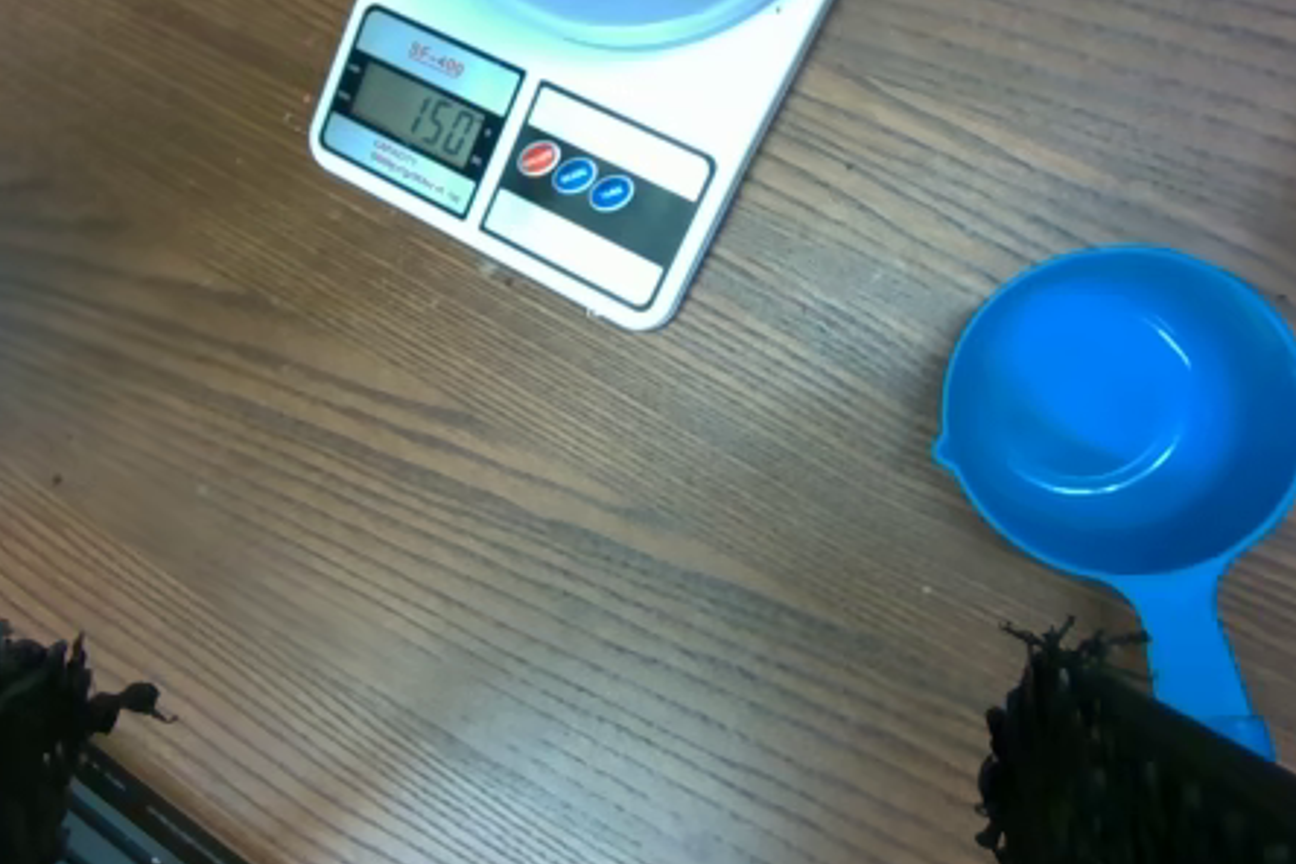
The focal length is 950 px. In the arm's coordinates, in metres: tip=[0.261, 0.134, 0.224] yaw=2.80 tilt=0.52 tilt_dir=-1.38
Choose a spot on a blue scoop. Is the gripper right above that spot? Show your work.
Blue scoop: pixel (1134, 427)
Where the gripper would land: (748, 461)
Offset right in the image ~ 0.115 m
Offset up in the image ~ 0.015 m
Image right, in the arm's axes = (cos(yaw), sin(yaw)) = (cos(2.80), sin(2.80)) = (-0.942, 0.335)
Image up, in the arm's axes = (-sin(yaw), cos(yaw)) = (-0.335, -0.942)
Move = offset right * image right + offset up * image up = 0.115 * (-0.942, 0.335) + 0.015 * (-0.335, -0.942) = (-0.113, 0.024) m
Goal = tip + move = (0.261, 0.134) + (-0.113, 0.024) = (0.148, 0.158) m
Length of the move = sqrt((-0.113)**2 + 0.024**2) = 0.116 m
Lined up (within 0.02 m)? 0.116 >= 0.02, so no
